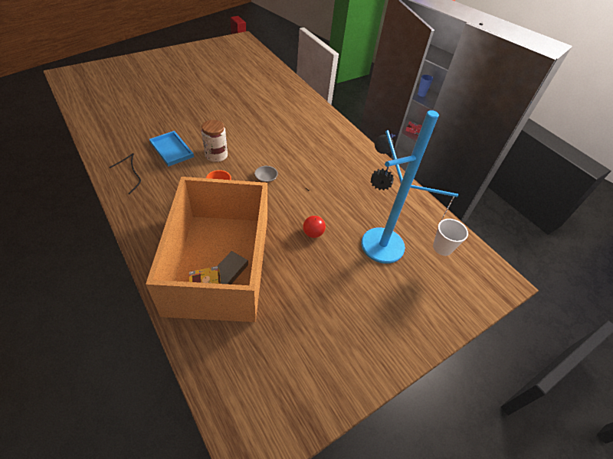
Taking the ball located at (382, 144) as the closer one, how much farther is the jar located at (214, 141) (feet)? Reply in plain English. 0.8 ft.
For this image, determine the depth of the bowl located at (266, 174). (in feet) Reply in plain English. Looks like 4.8 ft.
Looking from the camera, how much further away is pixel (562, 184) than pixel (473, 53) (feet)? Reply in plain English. 1.8 ft, approximately.
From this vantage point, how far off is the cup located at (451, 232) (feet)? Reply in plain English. Close to 3.8 ft.
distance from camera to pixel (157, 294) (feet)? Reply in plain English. 3.2 ft, roughly.
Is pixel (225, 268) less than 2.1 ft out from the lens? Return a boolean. False
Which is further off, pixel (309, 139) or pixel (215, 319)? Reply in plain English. I'd go with pixel (309, 139).
